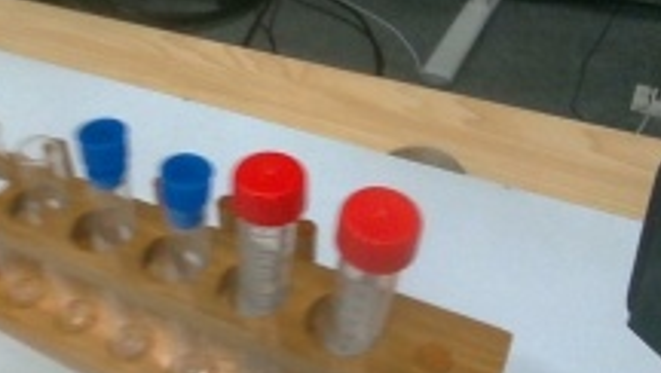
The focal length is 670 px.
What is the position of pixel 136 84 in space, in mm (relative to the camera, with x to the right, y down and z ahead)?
(-142, -75, 471)

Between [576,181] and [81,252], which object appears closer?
[81,252]

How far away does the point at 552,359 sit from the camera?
29.4 cm

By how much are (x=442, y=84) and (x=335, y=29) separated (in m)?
0.359

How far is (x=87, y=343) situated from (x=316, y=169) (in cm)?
15.9

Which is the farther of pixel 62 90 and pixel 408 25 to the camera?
pixel 408 25

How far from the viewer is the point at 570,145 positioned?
0.426 m

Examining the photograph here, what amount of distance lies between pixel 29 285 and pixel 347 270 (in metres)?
0.184

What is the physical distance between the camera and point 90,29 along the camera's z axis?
0.529 m

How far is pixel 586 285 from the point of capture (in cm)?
32.3

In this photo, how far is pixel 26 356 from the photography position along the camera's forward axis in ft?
0.934

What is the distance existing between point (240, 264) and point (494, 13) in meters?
1.669

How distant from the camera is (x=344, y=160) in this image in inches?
15.07

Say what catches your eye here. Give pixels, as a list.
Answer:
- wooden rack (234,371)

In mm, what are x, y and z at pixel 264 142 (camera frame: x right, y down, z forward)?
(-40, -27, 393)

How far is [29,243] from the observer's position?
222 mm

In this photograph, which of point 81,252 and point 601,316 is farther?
point 601,316

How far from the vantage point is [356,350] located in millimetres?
194
